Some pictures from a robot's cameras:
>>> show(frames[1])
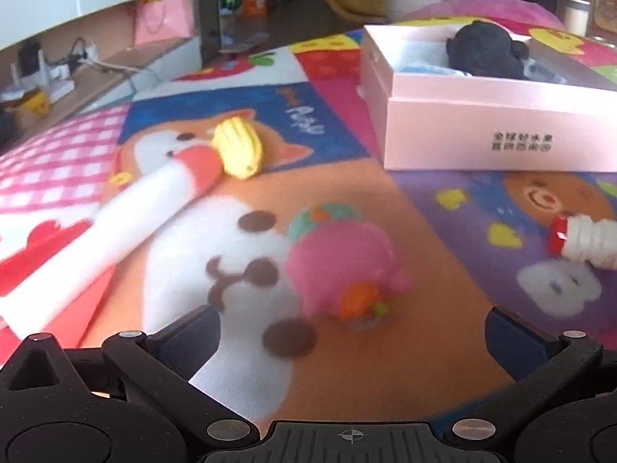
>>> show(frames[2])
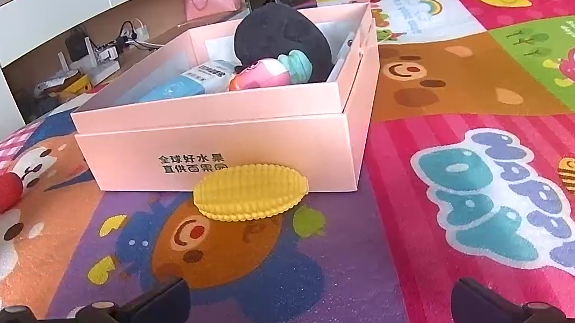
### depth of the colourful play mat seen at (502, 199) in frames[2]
It's 20.4 centimetres away.

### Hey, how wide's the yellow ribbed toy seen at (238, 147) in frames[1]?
2.9 centimetres or so.

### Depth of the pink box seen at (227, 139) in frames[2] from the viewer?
Approximately 22.0 centimetres.

